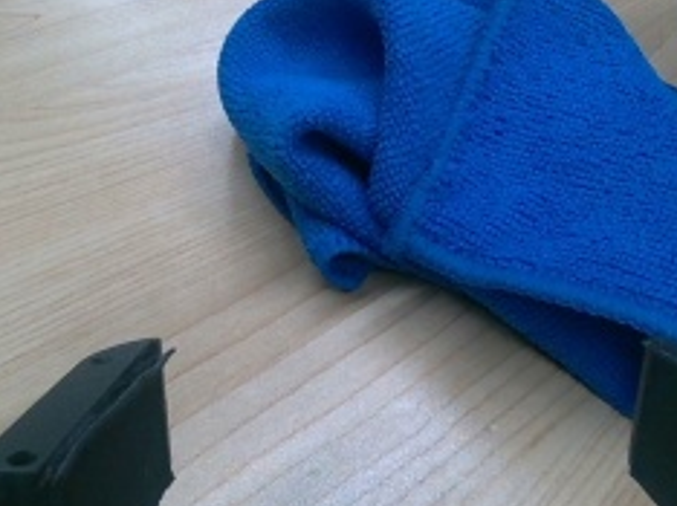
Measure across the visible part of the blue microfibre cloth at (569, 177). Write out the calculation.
True size ≈ 8.0 cm
Endpoints: (507, 320), (630, 39)
Size in pixels = √((630 - 507)² + (320 - 39)²) = 307 px
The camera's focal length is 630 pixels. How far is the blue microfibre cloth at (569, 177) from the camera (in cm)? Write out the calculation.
Depth = focal length · true size / size in pixels = 630 · 8.0 / 307 = 16.4 cm
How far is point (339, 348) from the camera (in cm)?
15.8
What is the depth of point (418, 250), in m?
0.150
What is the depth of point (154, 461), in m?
0.090
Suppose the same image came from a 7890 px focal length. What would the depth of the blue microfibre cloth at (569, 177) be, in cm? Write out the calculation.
Depth = focal length · true size / size in pixels = 7890 · 8.0 / 307 = 205.6 cm
